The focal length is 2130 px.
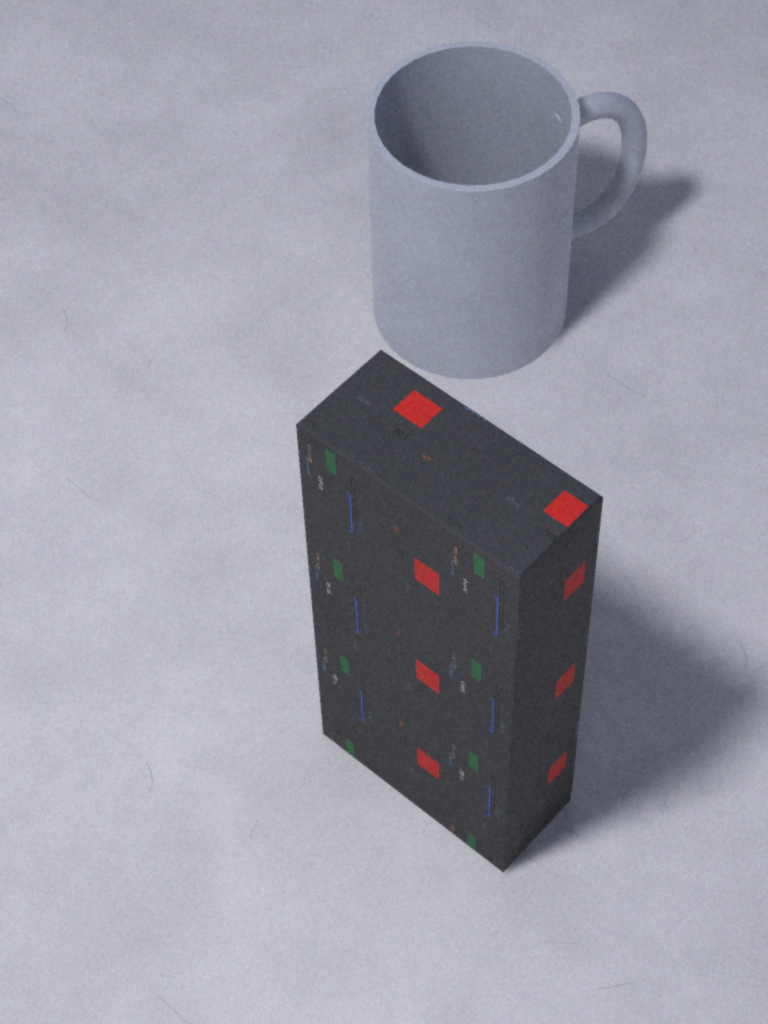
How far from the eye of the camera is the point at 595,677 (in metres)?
0.750

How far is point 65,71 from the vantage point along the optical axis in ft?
3.073

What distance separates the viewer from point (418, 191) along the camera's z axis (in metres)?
0.754

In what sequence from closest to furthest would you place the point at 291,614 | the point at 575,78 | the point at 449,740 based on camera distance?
the point at 449,740 < the point at 291,614 < the point at 575,78

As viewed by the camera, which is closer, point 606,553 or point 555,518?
point 555,518

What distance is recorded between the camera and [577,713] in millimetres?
673

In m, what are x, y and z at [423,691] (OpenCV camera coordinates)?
(0.012, 0.055, 0.656)

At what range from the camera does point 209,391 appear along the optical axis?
2.721 ft

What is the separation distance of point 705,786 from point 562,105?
25.3 cm

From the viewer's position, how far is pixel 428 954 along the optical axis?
0.691 m

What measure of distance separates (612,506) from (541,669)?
18.4cm

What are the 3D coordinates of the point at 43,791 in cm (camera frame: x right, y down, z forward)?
(-11.6, 9.5, 72.8)

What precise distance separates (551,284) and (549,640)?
232mm

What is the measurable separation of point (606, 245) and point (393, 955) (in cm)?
32.2

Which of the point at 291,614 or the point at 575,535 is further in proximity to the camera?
the point at 291,614

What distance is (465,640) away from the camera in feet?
2.007

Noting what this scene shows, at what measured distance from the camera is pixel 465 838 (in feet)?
2.328
